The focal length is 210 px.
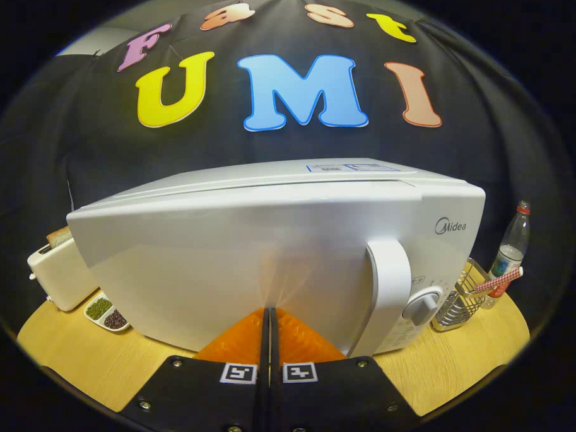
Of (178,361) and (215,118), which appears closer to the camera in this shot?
(178,361)

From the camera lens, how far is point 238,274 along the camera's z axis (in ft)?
0.396

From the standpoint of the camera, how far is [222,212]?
10.5 centimetres

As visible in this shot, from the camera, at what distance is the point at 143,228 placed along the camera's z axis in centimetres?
11.3

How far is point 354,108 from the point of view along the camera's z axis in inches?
18.98

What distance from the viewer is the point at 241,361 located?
0.236 feet

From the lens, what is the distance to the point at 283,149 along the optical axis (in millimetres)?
527

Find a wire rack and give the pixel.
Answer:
[461, 298]

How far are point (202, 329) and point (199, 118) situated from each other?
589 millimetres

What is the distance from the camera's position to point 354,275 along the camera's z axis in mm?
116

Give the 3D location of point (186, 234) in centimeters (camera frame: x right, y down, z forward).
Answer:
(-6.0, 1.2, 11.2)

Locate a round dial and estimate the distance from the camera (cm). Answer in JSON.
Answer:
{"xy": [423, 304], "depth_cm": 12.0}

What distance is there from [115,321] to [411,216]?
1.491 feet

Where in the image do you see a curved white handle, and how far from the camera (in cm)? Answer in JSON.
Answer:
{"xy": [390, 289], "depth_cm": 9.0}

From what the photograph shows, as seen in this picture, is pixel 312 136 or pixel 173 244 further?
pixel 312 136

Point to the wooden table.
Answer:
(79, 358)

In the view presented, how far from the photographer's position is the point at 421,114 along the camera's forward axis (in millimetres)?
461

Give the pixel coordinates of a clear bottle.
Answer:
(509, 251)

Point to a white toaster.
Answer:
[58, 272]

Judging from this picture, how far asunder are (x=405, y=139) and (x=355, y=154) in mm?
174

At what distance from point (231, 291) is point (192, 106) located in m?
0.610

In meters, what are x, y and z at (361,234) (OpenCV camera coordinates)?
(0.039, 0.011, 0.106)

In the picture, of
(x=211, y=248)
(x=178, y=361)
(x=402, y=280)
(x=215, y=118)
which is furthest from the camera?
(x=215, y=118)
